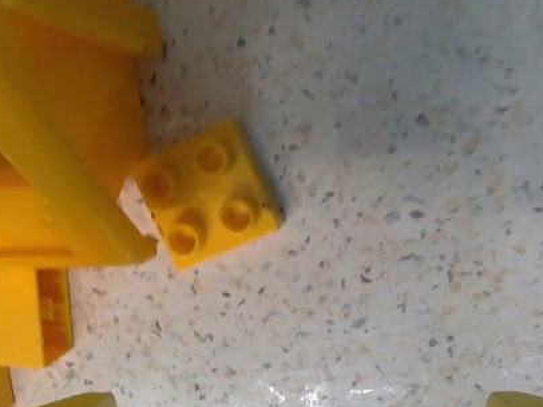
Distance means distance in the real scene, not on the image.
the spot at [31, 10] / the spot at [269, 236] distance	8.4cm
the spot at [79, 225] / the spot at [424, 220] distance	8.5cm
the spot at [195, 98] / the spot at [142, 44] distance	2.3cm
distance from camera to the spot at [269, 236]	14.7cm
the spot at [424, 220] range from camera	13.8cm
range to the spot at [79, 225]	10.9cm
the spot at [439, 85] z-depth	13.3cm
